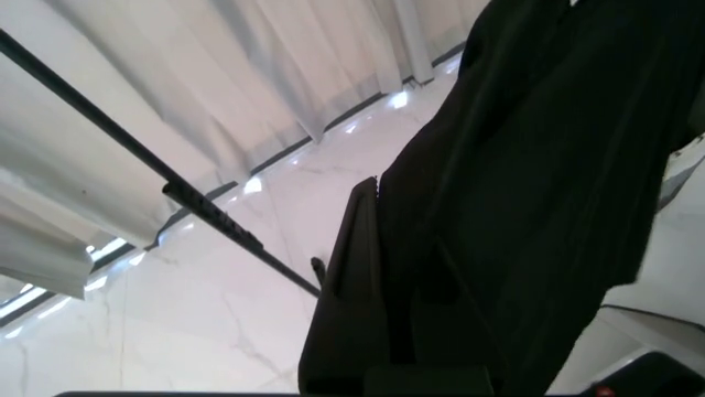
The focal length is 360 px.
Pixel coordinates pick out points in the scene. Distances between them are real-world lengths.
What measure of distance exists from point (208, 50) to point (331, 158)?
2.083 ft

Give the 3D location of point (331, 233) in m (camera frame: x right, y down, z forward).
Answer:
(-0.074, 0.120, 1.362)

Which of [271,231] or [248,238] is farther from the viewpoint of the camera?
[271,231]

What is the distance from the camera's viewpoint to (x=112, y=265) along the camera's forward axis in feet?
5.629

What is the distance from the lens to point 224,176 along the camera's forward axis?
5.371 feet

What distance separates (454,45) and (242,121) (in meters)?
1.003

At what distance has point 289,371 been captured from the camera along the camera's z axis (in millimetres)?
1130

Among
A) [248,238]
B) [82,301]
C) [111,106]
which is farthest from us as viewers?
[82,301]

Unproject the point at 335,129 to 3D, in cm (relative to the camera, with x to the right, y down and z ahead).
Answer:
(-7.0, -33.5, 165.4)

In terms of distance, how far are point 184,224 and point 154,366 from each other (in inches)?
25.06

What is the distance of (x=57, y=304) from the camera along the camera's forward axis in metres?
1.715

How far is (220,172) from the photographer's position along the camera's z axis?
1.609 metres

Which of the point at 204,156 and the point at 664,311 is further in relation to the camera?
the point at 204,156

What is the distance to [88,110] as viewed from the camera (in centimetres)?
50.6

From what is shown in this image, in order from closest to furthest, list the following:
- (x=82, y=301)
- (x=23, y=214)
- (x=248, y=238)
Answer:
(x=248, y=238) < (x=23, y=214) < (x=82, y=301)

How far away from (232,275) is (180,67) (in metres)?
0.810

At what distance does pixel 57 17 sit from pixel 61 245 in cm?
100.7

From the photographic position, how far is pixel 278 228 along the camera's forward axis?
1479mm

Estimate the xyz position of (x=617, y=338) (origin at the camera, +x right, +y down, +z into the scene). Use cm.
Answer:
(51.7, 26.3, 68.4)

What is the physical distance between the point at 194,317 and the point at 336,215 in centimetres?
68.5

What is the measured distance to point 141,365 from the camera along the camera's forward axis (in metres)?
1.354

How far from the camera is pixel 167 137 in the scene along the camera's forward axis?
1.422 metres

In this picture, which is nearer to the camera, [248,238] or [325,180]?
[248,238]
